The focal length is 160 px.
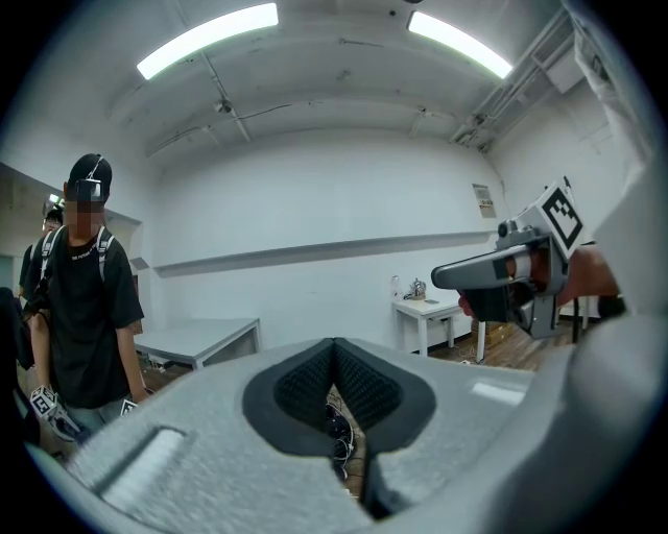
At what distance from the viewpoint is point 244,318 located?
1.667 metres

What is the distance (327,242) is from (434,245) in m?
1.414

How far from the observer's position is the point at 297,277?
1757 millimetres

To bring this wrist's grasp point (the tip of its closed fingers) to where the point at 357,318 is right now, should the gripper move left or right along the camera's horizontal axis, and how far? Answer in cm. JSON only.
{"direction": "right", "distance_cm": 26.5}

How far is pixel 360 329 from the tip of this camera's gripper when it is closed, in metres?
1.795

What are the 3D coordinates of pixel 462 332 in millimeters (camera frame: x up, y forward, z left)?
(-972, 1765, -1834)

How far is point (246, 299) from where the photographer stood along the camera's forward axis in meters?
1.713

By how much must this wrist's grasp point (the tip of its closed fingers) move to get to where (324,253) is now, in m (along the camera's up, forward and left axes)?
(0.169, 1.682, 0.118)

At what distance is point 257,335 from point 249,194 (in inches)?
65.36

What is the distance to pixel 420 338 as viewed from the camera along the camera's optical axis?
121.5 cm

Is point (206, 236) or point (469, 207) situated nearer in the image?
point (206, 236)

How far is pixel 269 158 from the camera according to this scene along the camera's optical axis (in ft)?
5.615

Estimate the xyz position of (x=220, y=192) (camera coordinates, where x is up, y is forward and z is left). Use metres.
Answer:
(0.910, 1.648, 1.431)

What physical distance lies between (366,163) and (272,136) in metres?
1.355

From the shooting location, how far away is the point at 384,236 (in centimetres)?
168.9

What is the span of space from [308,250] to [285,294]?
0.568 metres

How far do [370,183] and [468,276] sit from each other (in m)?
1.908

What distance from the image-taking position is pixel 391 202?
172.6cm

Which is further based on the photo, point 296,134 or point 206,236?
point 296,134

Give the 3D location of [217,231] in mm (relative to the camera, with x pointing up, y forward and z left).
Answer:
(393, 1611, 1381)

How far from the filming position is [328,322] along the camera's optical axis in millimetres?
1727

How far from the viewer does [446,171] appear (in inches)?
71.65

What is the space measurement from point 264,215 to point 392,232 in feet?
4.781

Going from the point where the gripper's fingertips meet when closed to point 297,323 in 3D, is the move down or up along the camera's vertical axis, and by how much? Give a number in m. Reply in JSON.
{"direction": "down", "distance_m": 0.634}
